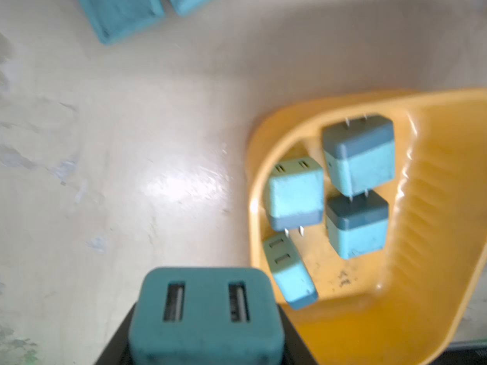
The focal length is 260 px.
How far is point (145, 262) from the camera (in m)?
0.241
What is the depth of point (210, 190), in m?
0.214
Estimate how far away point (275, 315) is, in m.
0.071
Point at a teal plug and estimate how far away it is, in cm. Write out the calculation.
Position in the image: (207, 330)
Edges: (128, 338), (284, 338)
Apparent span = 284 - 128 = 156 px
Physical span ≈ 3.9 cm
Distance from the camera = focal length · physical span / apparent span = 260 · 3.9 / 156 = 6.5 cm
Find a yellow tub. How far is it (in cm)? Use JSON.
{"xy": [378, 327], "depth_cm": 26.8}
